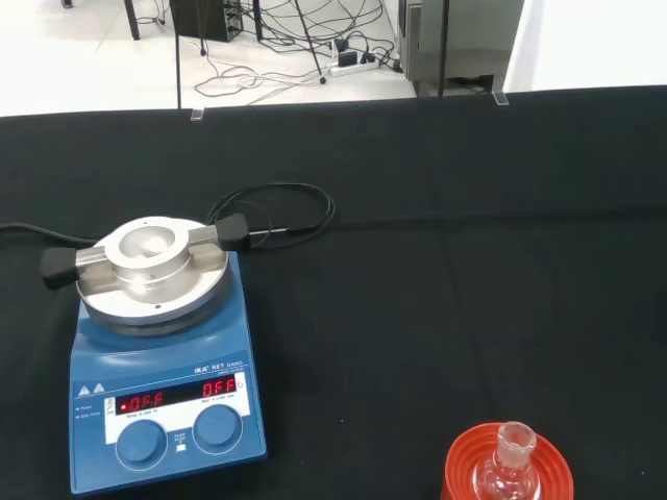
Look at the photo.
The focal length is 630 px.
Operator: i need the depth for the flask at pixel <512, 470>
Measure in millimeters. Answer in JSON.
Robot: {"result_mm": 468}
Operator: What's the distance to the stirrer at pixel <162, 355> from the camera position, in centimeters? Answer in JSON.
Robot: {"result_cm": 57.7}
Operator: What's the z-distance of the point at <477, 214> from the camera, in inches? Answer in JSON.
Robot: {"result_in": 32.2}
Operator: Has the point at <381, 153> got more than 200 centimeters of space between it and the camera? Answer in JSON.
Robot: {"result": false}
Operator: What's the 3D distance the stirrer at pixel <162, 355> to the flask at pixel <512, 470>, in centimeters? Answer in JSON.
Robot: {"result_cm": 31.3}
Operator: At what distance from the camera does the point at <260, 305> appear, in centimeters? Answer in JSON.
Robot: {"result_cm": 69.9}
